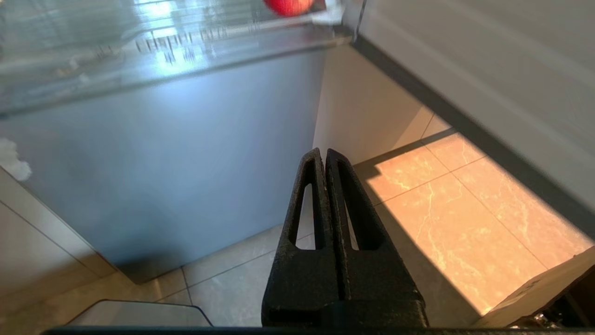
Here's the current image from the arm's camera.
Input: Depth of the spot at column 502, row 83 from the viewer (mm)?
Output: 299
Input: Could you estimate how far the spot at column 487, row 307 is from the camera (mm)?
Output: 1008
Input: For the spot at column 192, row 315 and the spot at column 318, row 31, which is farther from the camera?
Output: spot at column 192, row 315
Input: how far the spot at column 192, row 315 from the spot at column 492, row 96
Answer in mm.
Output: 940
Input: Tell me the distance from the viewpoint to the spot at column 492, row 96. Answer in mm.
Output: 312
